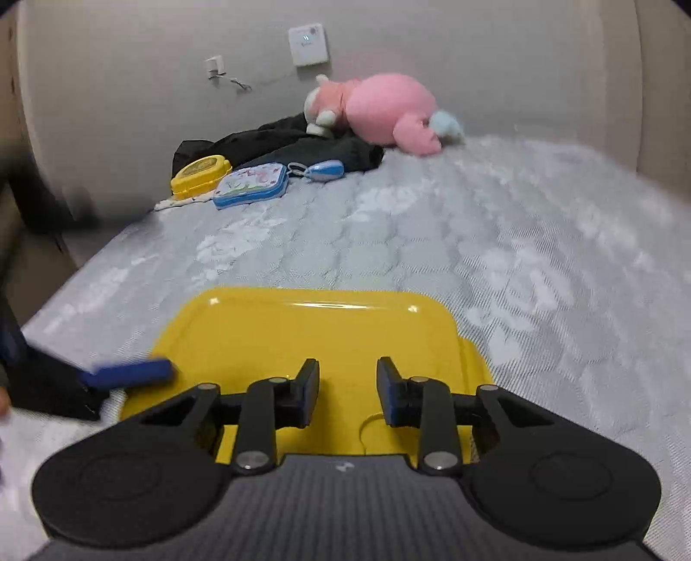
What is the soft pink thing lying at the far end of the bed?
It looks like a plush toy.
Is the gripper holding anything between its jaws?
No, its jaws are open with nothing held between them.
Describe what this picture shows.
An open black gripper faces a glossy yellow tray-like object on a grey quilted mattress, with a dark cloth, a pink plush toy and a few small items near the wall behind it.
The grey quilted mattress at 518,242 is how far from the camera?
~37.5 cm
